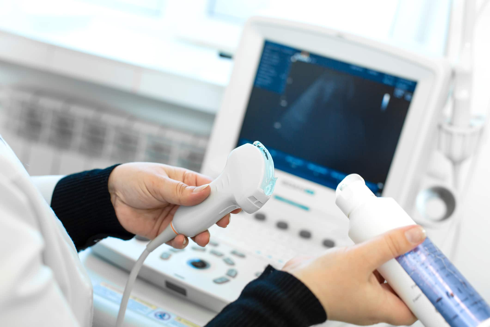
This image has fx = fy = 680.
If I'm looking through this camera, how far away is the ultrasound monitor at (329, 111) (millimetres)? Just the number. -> 996
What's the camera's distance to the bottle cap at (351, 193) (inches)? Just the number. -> 27.4
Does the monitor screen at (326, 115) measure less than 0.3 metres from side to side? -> Yes
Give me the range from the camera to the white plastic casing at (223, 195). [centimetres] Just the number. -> 74.8
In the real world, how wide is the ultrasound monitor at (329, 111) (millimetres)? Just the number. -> 311
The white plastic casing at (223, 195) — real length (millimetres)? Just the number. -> 166
